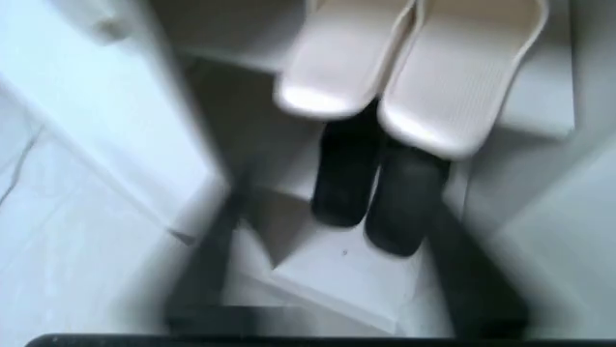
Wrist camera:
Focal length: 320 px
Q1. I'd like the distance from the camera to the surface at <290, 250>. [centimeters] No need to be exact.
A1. 65 cm

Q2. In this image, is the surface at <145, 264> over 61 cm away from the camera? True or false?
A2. true

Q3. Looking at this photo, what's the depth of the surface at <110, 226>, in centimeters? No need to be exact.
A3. 89 cm

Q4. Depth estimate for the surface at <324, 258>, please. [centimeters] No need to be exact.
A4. 63 cm

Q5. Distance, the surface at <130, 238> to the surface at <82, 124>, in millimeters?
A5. 573 mm

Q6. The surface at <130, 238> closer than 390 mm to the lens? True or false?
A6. false

